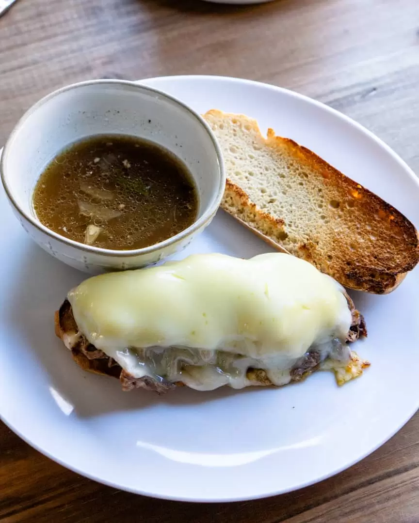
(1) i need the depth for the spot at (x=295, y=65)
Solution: 0.639 m.
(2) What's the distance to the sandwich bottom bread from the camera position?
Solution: 0.430 m.
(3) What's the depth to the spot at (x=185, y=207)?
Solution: 0.488 m.
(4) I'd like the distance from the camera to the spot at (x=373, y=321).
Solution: 0.479 m.
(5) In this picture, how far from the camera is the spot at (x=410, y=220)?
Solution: 0.518 m.
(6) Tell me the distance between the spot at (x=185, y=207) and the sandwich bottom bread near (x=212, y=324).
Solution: 0.092 m.
